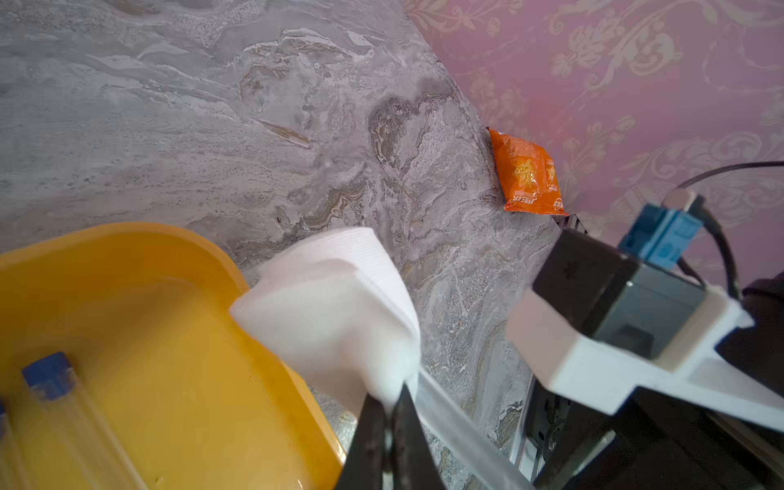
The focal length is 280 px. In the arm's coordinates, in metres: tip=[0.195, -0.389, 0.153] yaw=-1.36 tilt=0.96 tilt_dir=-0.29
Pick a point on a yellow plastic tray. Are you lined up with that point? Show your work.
Yellow plastic tray: at (118, 295)
Spot straight below the gripper: (282, 367)
Offset right in the picture ≈ -0.099 m
Offset up in the picture ≈ 0.042 m
Picture right, in the arm's axes = (cos(yaw), sin(yaw)) = (cos(-1.36), sin(-1.36)) = (0.209, -0.978)
Picture up, in the arm's axes = (-sin(yaw), cos(yaw)) = (0.978, 0.209)
Move = offset right × picture right + offset up × picture up = -0.099 × (0.209, -0.978) + 0.042 × (0.978, 0.209) = (0.020, 0.106) m
Goal = tip + move = (0.195, -0.389) + (0.020, 0.106) = (0.215, -0.283) m
Length of the move = √(0.020² + 0.106²) = 0.108 m
Lined up (within 0.02 m)? 0.108 ≥ 0.02, so no
